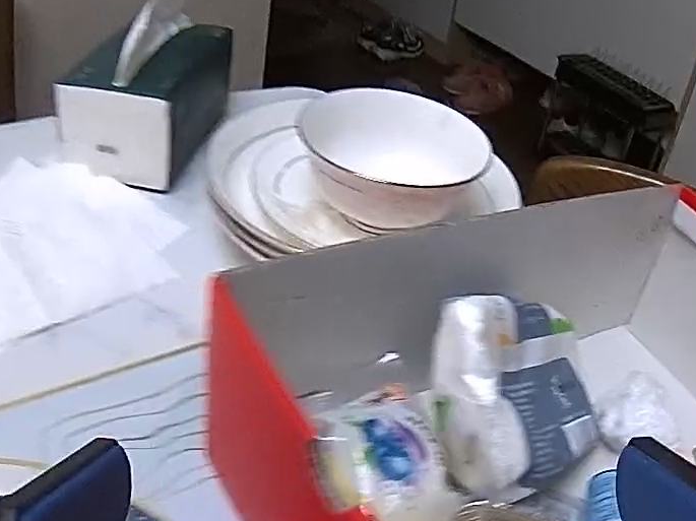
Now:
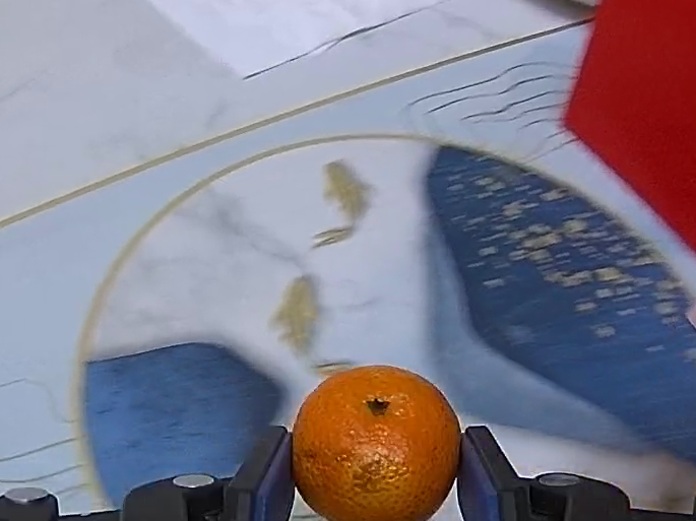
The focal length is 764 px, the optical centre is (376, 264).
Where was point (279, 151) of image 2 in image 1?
out of view
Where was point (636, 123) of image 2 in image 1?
[244, 482]
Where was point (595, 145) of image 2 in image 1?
[229, 487]
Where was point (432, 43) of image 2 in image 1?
[115, 344]
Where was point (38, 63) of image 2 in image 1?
out of view
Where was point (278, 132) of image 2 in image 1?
out of view
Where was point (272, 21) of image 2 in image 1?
out of view
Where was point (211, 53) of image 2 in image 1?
out of view
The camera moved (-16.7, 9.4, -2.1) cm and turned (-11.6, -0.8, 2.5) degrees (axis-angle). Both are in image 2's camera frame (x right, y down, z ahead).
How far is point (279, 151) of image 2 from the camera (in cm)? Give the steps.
Match in image 1: out of view, so can't triangulate
Depth by eye ≈ 34.2 cm
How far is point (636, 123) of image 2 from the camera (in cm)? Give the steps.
Match in image 1: (244, 482)
Lens distortion: too large to triangulate
Depth by eye ≈ 33.4 cm
